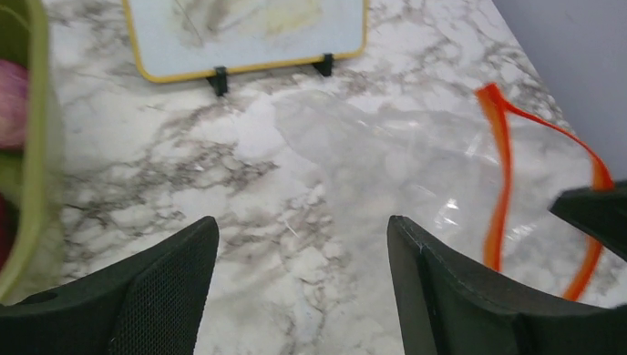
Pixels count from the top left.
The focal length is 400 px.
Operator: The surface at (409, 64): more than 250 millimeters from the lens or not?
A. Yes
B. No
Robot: A.
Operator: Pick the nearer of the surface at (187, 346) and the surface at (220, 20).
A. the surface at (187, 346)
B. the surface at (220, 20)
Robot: A.
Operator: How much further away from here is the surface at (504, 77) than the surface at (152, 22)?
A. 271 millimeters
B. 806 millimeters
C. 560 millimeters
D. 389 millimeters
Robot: A.
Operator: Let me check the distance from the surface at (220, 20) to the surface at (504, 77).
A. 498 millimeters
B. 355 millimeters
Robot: A.
